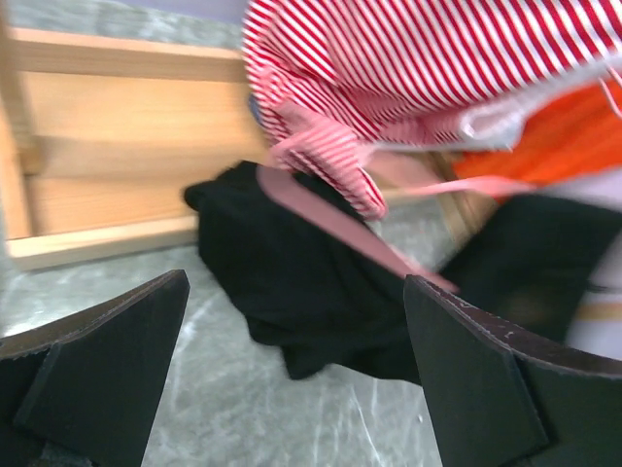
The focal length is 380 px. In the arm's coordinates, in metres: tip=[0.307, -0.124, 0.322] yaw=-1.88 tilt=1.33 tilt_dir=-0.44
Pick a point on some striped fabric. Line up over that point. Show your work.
Striped fabric: pixel (348, 75)
Spot straight below the gripper: (163, 354)
Offset right in the picture ~ 0.114 m
Offset up in the picture ~ 0.281 m
Picture right, in the arm's axes = (cos(yaw), sin(yaw)) = (cos(-1.88), sin(-1.88)) = (-0.304, -0.953)
Picture up, in the arm's axes = (-sin(yaw), cos(yaw)) = (0.953, -0.304)
Move = offset right * picture right + offset up * picture up = 0.114 * (-0.304, -0.953) + 0.281 * (0.953, -0.304) = (0.233, -0.194) m
Target = tip + move = (0.307, -0.124) + (0.233, -0.194) = (0.540, -0.318) m
Distance to move = sqrt(0.233**2 + (-0.194)**2) = 0.303 m
Lined up before the move (within 0.02 m)? 0.303 >= 0.02, so no
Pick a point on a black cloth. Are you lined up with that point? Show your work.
Black cloth: pixel (312, 299)
Spot straight below the gripper: (163, 354)
Offset right in the picture ~ 0.151 m
Offset up in the picture ~ 0.070 m
Picture right, in the arm's axes = (cos(yaw), sin(yaw)) = (cos(-1.88), sin(-1.88)) = (-0.304, -0.953)
Picture up, in the arm's axes = (-sin(yaw), cos(yaw)) = (0.953, -0.304)
Move = offset right * picture right + offset up * picture up = 0.151 * (-0.304, -0.953) + 0.070 * (0.953, -0.304) = (0.021, -0.165) m
Target = tip + move = (0.307, -0.124) + (0.021, -0.165) = (0.328, -0.289) m
Distance to move = sqrt(0.021**2 + (-0.165)**2) = 0.166 m
Lined up (within 0.02 m)? 0.166 >= 0.02, so no
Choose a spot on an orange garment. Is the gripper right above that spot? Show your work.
Orange garment: pixel (570, 140)
Spot straight below the gripper: (163, 354)
Offset right in the picture ~ 0.372 m
Offset up in the picture ~ 0.242 m
Picture right, in the arm's axes = (cos(yaw), sin(yaw)) = (cos(-1.88), sin(-1.88)) = (-0.304, -0.953)
Picture up, in the arm's axes = (-sin(yaw), cos(yaw)) = (0.953, -0.304)
Move = offset right * picture right + offset up * picture up = 0.372 * (-0.304, -0.953) + 0.242 * (0.953, -0.304) = (0.118, -0.428) m
Target = tip + move = (0.307, -0.124) + (0.118, -0.428) = (0.425, -0.552) m
Distance to move = sqrt(0.118**2 + (-0.428)**2) = 0.444 m
Lined up (within 0.02 m)? 0.444 >= 0.02, so no
